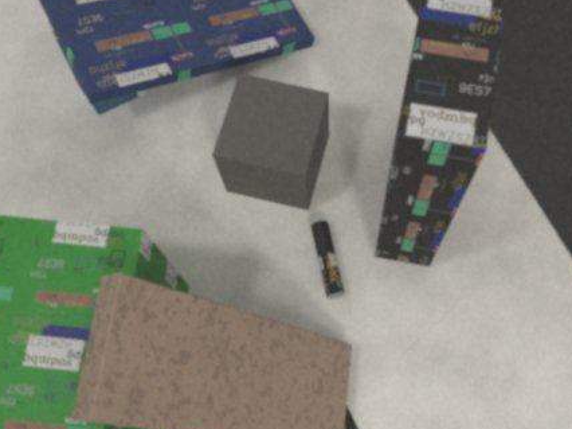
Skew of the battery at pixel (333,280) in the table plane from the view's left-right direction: 79 degrees
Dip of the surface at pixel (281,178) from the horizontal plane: 90 degrees
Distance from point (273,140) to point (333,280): 8.3 cm
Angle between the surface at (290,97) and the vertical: 90 degrees
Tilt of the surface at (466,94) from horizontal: 0 degrees
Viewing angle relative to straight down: 21 degrees
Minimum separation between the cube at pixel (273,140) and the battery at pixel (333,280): 1.1 cm
